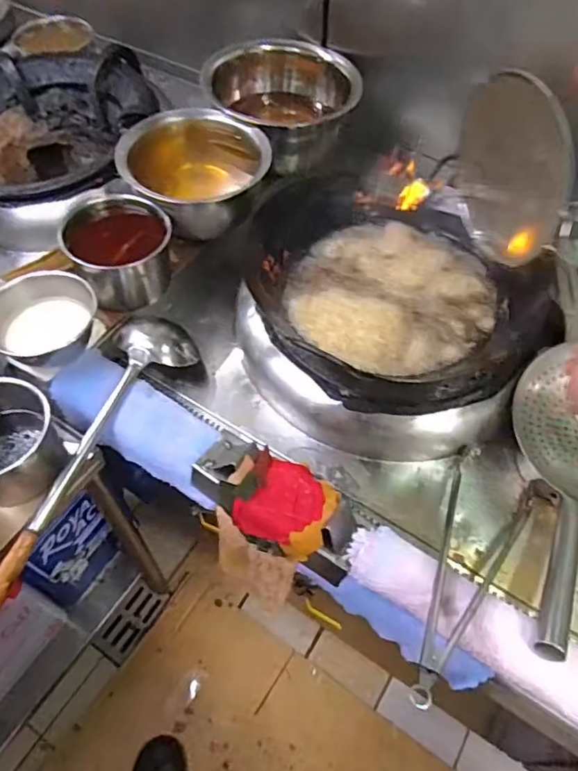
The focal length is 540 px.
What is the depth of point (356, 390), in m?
0.79
